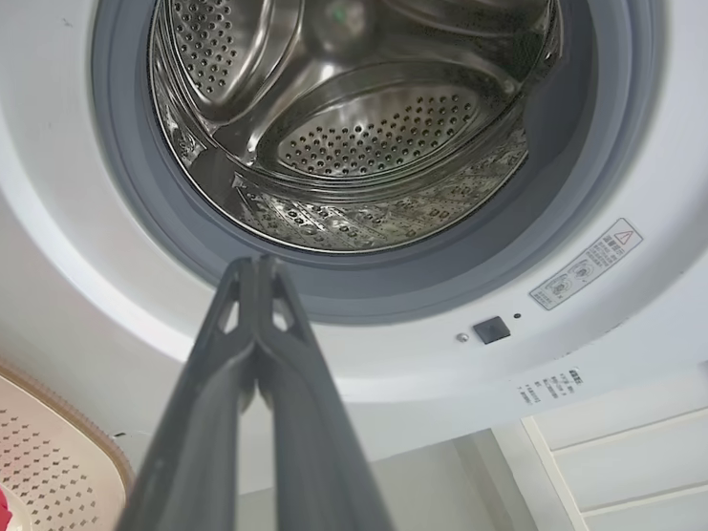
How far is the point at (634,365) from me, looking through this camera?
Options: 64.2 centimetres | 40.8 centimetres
40.8 centimetres
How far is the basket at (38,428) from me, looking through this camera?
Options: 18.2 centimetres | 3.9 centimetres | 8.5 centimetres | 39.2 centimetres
39.2 centimetres
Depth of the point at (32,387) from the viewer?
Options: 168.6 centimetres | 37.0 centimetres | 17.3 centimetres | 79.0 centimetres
37.0 centimetres
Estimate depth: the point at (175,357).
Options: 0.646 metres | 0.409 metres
0.409 metres
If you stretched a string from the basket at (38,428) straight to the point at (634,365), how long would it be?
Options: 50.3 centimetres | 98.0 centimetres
50.3 centimetres
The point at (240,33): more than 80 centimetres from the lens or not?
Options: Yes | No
No
